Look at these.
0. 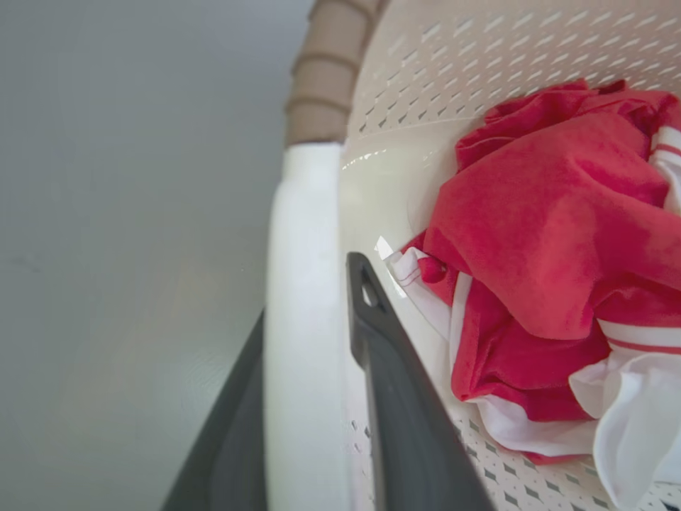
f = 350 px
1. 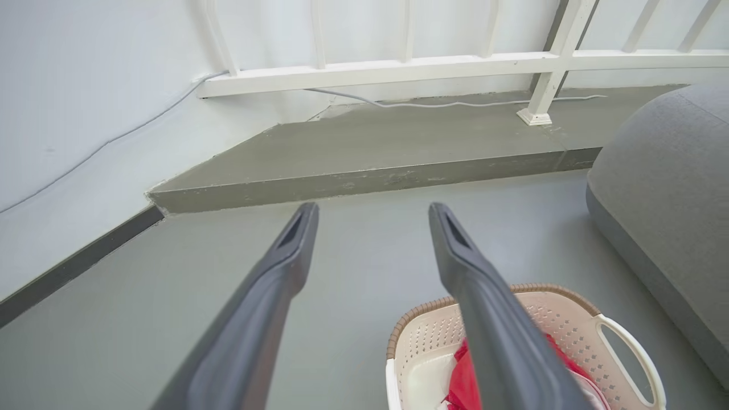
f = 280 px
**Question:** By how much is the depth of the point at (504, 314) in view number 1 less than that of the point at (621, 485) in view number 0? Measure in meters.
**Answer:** 0.079 m.

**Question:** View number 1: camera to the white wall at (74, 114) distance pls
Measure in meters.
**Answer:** 0.448 m.

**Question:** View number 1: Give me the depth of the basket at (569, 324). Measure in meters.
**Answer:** 0.371 m.

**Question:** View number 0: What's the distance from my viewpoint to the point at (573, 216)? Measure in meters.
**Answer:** 0.142 m.

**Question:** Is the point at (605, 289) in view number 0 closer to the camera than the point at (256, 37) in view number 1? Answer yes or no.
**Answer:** Yes.

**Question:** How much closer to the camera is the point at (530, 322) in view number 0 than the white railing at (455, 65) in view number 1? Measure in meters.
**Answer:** 0.484 m.

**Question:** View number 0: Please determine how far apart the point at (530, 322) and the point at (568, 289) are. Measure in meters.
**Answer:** 0.021 m.

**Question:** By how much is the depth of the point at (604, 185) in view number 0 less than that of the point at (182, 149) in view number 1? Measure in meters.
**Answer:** 0.484 m.

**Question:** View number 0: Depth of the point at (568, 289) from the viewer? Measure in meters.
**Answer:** 0.146 m.

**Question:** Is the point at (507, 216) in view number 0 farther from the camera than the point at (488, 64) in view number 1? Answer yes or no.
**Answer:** No.

